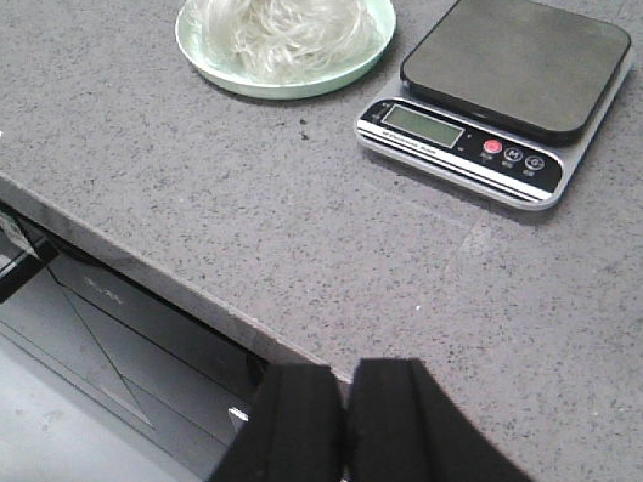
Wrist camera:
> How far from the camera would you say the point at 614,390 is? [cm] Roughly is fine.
about 32 cm
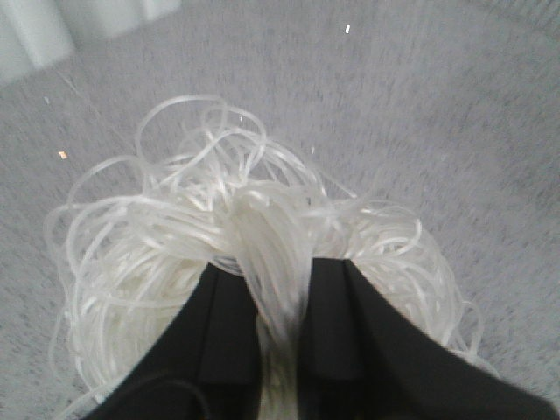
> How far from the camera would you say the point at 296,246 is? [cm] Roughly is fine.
about 11 cm
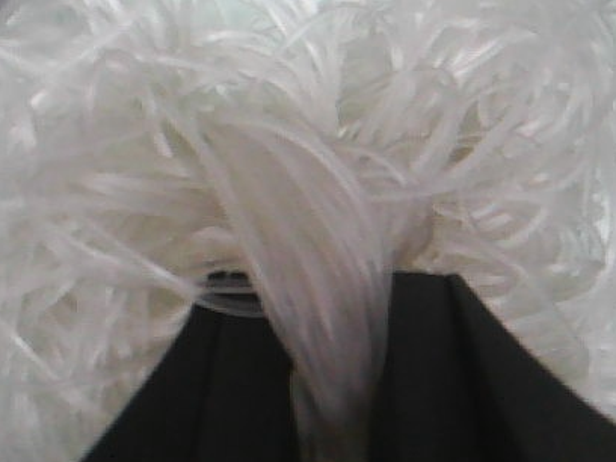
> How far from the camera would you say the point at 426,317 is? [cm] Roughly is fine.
about 10 cm
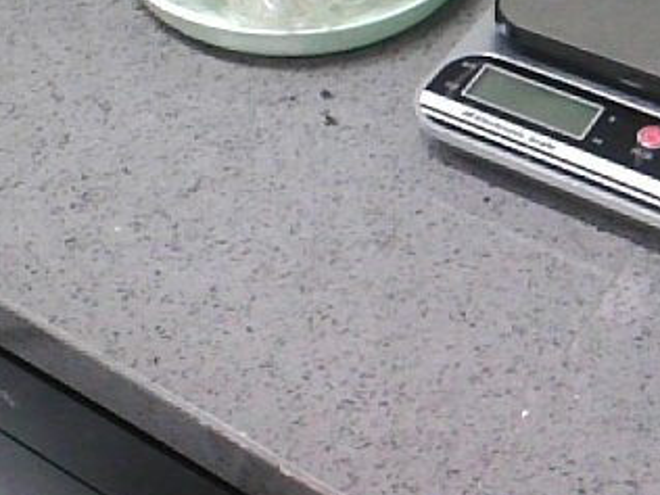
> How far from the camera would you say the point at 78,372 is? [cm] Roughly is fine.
about 39 cm
